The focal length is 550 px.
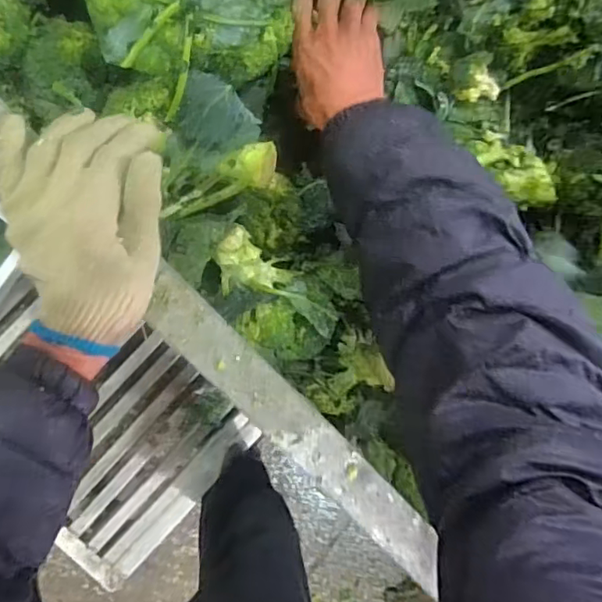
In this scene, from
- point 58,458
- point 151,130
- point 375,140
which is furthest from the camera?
point 375,140

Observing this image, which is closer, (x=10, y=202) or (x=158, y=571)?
(x=10, y=202)

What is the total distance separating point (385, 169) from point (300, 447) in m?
0.211

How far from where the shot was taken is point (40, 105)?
0.469 meters

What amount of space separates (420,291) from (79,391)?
22.3 centimetres

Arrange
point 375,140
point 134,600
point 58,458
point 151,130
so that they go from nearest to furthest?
1. point 58,458
2. point 151,130
3. point 375,140
4. point 134,600

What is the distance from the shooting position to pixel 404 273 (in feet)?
1.263

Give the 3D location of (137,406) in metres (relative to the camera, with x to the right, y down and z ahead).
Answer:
(-0.329, 0.206, 1.101)

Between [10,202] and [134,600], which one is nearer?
[10,202]

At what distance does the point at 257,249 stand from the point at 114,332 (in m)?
0.200

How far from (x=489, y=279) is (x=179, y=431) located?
891 mm

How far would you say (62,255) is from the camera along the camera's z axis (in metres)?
0.318

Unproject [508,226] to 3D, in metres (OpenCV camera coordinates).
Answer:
(0.130, -0.051, 0.382)

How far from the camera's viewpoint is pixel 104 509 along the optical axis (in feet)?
3.646

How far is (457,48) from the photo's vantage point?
51.5cm

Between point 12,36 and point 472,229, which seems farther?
point 12,36

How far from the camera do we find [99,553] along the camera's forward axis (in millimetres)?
1102

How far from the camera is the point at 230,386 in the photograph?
1.350ft

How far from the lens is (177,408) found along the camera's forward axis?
112.2cm

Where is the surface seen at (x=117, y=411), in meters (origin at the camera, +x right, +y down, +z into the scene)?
(-0.364, 0.214, 1.087)

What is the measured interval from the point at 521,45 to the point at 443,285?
27.4cm

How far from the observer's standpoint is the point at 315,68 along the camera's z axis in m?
0.476

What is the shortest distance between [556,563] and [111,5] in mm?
394
